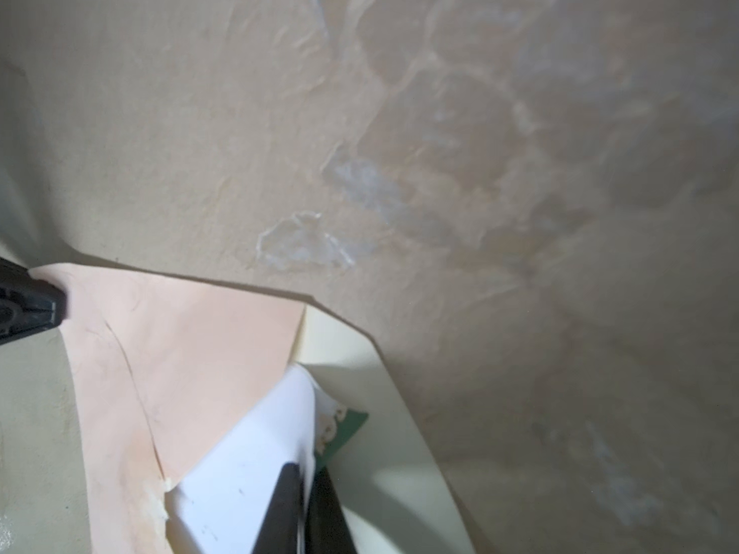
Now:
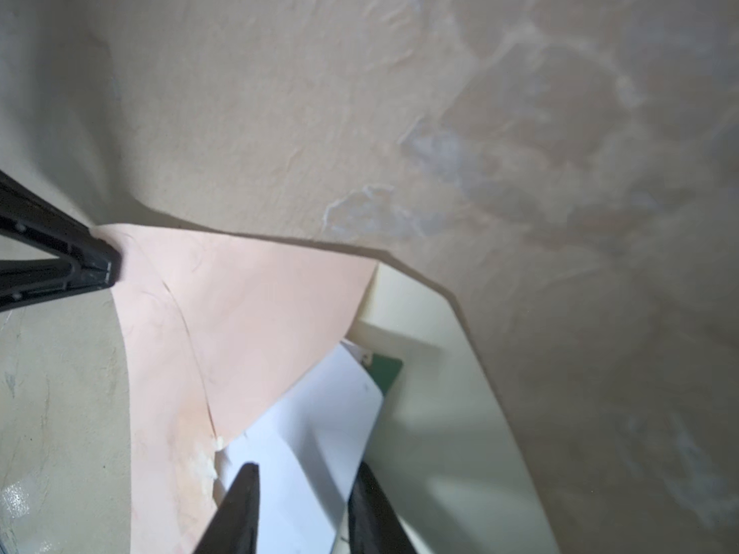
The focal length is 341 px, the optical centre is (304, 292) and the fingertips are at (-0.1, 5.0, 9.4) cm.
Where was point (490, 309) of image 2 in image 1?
[420, 332]
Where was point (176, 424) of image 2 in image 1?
[126, 465]
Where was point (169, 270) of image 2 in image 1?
[110, 309]
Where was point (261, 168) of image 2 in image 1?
[192, 197]
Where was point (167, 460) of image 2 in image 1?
[120, 501]
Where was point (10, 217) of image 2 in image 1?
out of view
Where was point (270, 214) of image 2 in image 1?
[205, 244]
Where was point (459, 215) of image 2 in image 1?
[383, 241]
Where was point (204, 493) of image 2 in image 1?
[158, 534]
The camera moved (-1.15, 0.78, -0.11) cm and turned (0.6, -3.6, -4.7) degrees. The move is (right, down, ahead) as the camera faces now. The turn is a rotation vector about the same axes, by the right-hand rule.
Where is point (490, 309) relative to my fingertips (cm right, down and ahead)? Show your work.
Same point in image 1: (420, 332)
Lens distortion: small
With the camera's turn undone = (420, 332) rotated by (-0.6, 3.6, 4.7) degrees = (441, 347)
Shift in x = 441 − 490 = -49 px
Pixels from centre = 441 − 304 = 137 px
Depth = (focal length × move right − pixels from centre × move ahead) / shift = (341 × (-1.15) − 137 × (-0.11)) / (-49) = (-392.15 − (-15.07)) / (-49) = -377.08 / (-49) = 7.7 cm
Right of the camera = (x − centre x) × depth / focal length = (490 − 304) × 7.7 / 341 = 4.2 cm
Down from the camera = (y − centre y) × depth / focal length = (309 − 292) × 7.7 / 341 = 0.4 cm
From the fingertips = (right, down, depth) − fingertips = (4.2, 0.4, 7.7) − (-0.1, 5.0, 9.4) = (4.3, -4.6, -1.7) cm
Would the fingertips close on that exact spot? no
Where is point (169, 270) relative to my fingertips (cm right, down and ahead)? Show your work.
Same point in image 1: (110, 309)
Lens distortion: small
With the camera's turn undone = (110, 309) rotated by (-0.6, 3.6, 4.7) degrees = (136, 297)
Shift in x = 136 − 169 = -33 px
Pixels from centre = 136 − 304 = -168 px
Depth = (focal length × move right − pixels from centre × move ahead) / shift = (341 × (-1.15) − (-168) × (-0.11)) / (-33) = (-392.15 − 18.48) / (-33) = -410.63 / (-33) = 12.4 cm
Right of the camera = (x − centre x) × depth / focal length = (169 − 304) × 12.4 / 341 = -4.9 cm
Down from the camera = (y − centre y) × depth / focal length = (270 − 292) × 12.4 / 341 = -0.8 cm
From the fingertips = (right, down, depth) − fingertips = (-4.9, -0.8, 12.4) − (-0.1, 5.0, 9.4) = (-4.8, -5.8, 3.0) cm
Would the fingertips close on that exact spot? no
